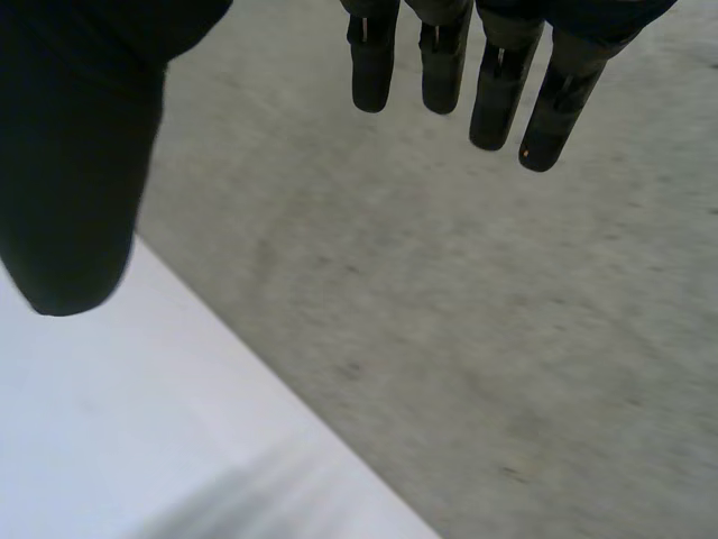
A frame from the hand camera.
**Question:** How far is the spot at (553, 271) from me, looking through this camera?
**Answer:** 47.2cm

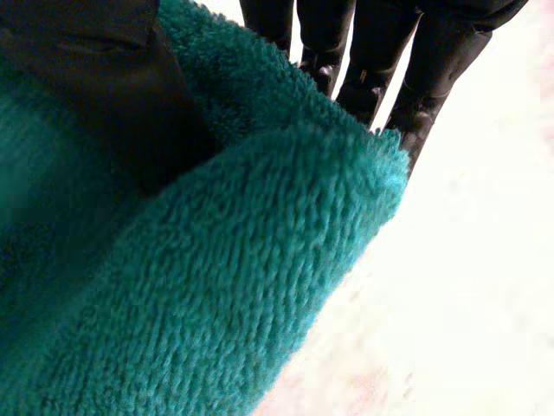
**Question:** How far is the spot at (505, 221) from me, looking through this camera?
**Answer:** 63.0cm

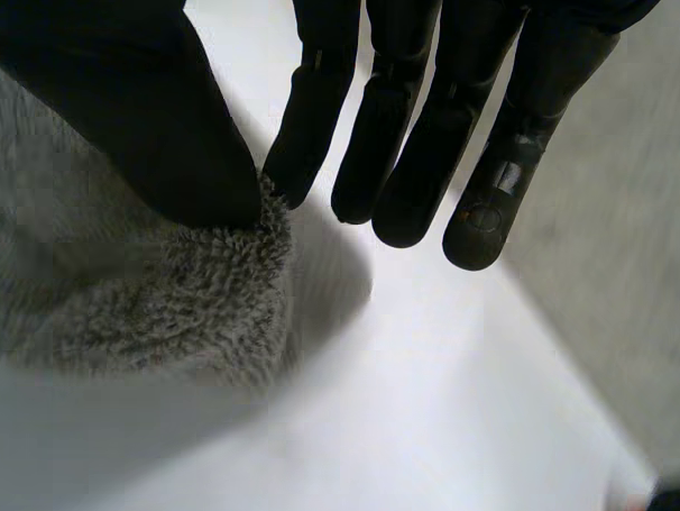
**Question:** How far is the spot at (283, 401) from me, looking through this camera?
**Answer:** 20.1cm

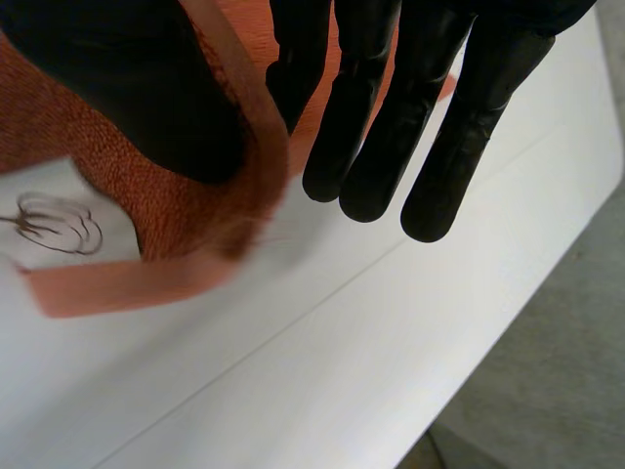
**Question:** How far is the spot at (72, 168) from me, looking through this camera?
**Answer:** 14.7cm

